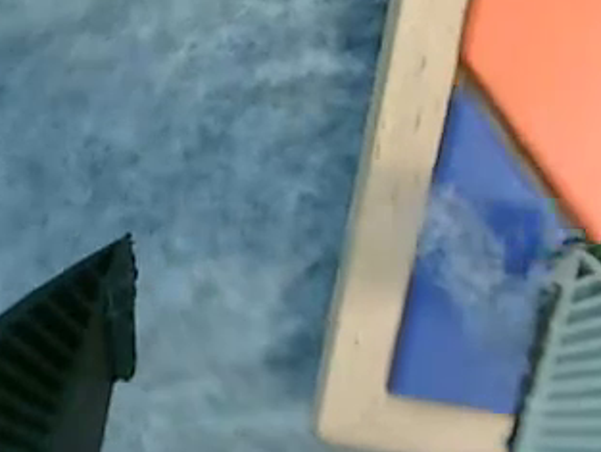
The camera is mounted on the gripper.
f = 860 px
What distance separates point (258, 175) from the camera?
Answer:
Its depth is about 13.5 centimeters.
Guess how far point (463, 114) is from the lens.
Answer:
I'd say 12.6 centimeters.
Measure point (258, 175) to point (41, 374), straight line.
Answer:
approx 4.8 centimeters
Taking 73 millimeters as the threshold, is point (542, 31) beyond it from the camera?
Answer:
yes
